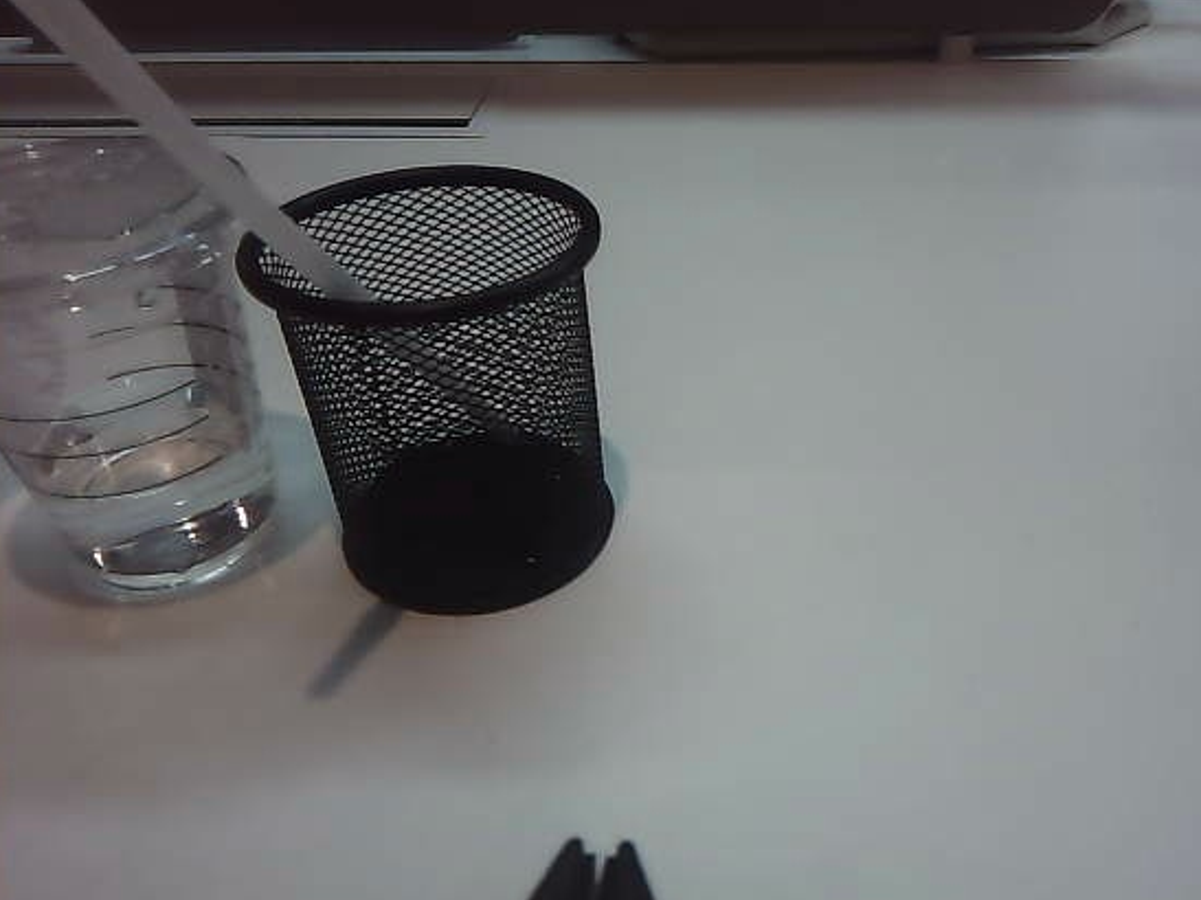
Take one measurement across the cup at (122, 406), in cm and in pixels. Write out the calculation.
True size ≈ 12.7 cm
Endpoints: (78, 139), (153, 592)
Size in the image = √((153 - 78)² + (592 - 139)²) = 459 px
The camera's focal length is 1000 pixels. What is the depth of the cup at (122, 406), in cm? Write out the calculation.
Depth = focal length × true size / size in the image = 1000 × 12.7 / 459 = 27.7 cm
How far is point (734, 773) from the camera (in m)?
0.246
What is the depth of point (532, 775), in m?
0.245
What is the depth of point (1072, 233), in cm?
49.2
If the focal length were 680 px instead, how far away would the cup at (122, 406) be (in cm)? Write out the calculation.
Depth = focal length × true size / size in the image = 680 × 12.7 / 459 = 18.8 cm
